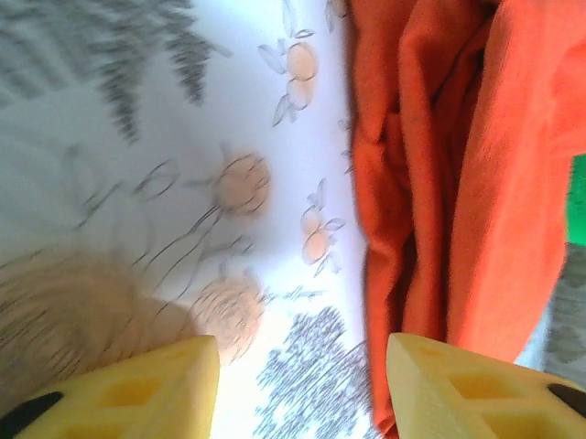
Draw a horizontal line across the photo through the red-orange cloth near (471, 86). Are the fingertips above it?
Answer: no
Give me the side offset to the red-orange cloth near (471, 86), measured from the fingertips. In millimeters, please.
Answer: right by 56 mm
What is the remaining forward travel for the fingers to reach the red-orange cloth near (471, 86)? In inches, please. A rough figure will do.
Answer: 2 in
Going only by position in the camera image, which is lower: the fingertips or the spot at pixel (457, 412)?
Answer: the spot at pixel (457, 412)
